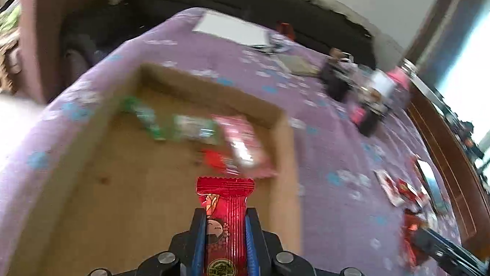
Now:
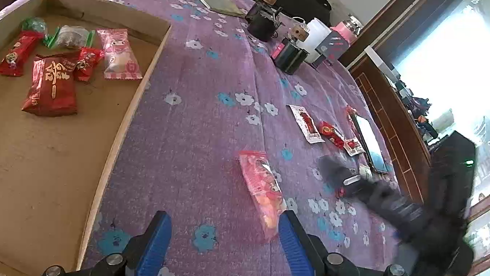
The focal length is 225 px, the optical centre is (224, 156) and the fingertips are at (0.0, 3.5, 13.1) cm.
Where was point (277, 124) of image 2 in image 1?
[370, 193]
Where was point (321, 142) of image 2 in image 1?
[401, 201]
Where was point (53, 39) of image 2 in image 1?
[170, 130]
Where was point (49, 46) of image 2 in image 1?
[166, 136]
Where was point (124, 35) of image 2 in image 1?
[249, 127]
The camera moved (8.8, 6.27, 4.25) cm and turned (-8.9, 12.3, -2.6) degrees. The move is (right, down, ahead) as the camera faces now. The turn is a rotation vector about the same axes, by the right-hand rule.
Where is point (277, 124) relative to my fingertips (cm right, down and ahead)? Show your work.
Same point in image 1: (370, 193)
Lens distortion: too large to triangulate
Estimated depth ~ 30.9 cm
Right of the camera ~ 7.4 cm
Down from the camera ~ -4.5 cm
Offset = (right, down, depth) - fingertips = (7.4, -4.5, 30.9) - (0.0, 3.5, 13.1) = (7.4, -8.0, 17.8) cm
Would closing now pinch that exact spot? no
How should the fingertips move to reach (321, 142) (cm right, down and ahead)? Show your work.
Same point in image 1: (401, 201)
Lens distortion: too large to triangulate
Estimated depth ~ 33.6 cm
Right of the camera ~ 15.4 cm
Down from the camera ~ -2.3 cm
Offset = (right, down, depth) - fingertips = (15.4, -2.3, 33.6) - (0.0, 3.5, 13.1) = (15.4, -5.8, 20.5) cm
Would closing now pinch that exact spot? no
